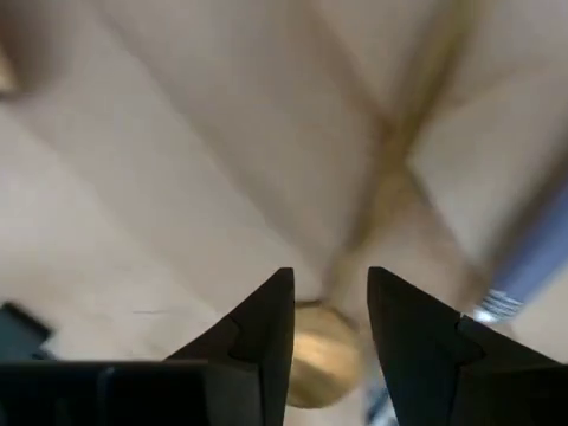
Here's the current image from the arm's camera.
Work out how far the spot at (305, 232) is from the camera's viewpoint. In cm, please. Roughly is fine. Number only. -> 12
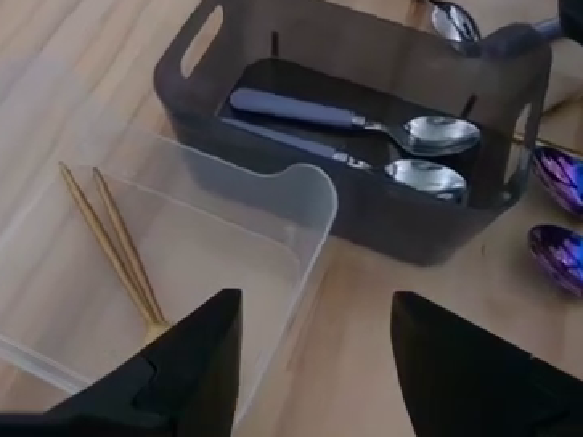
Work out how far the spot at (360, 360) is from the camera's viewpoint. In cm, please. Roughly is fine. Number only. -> 28
